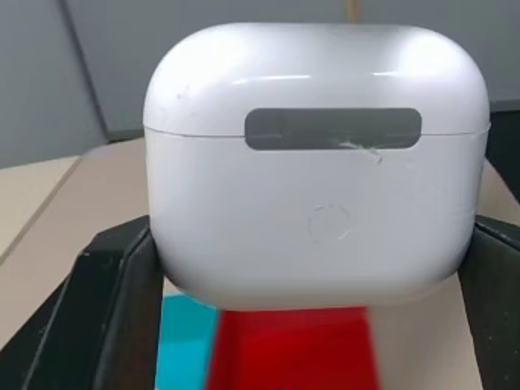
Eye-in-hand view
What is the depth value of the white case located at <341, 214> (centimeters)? Around 8.7 cm.
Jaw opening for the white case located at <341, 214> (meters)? Around 0.048 m.
